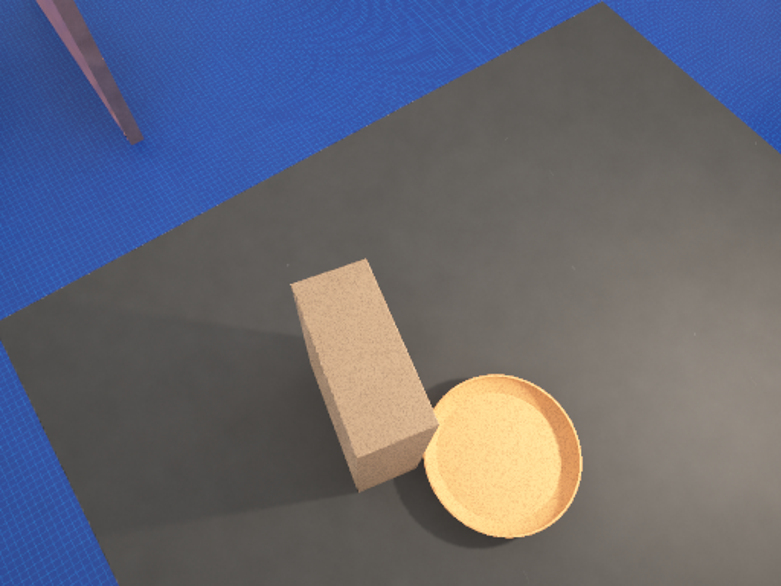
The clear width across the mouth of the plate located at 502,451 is 6.8 inches.
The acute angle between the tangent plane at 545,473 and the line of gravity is 90 deg.
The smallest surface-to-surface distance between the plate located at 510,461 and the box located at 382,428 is 0.3 inches.
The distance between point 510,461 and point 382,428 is 10.7 inches.
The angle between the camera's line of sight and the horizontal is 65 deg.
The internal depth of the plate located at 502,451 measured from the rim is 0.7 inches.
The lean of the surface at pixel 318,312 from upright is 90 deg.
